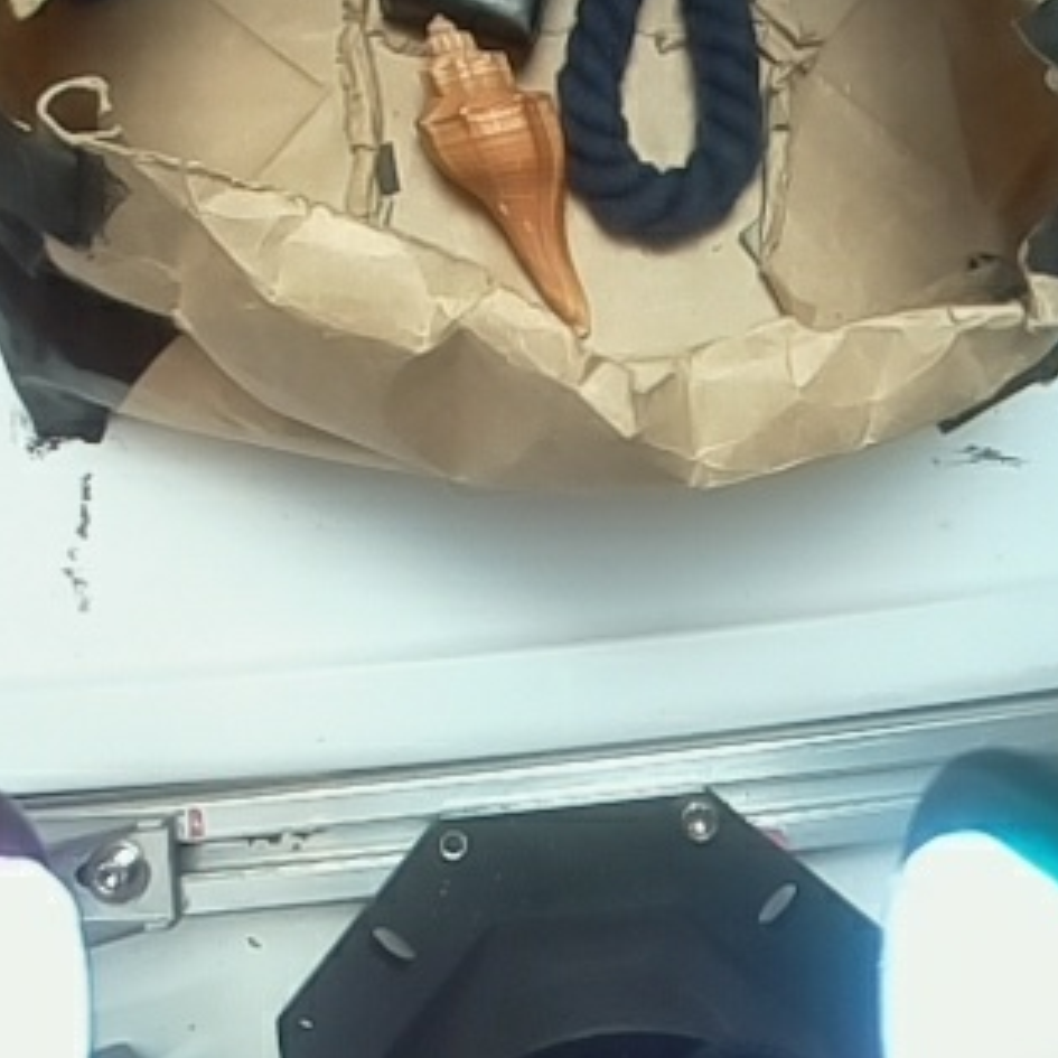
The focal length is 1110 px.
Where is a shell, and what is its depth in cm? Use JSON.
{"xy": [492, 136], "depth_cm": 27.4}
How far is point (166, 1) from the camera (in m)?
0.30
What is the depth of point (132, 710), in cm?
28.6
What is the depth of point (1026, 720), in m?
0.28
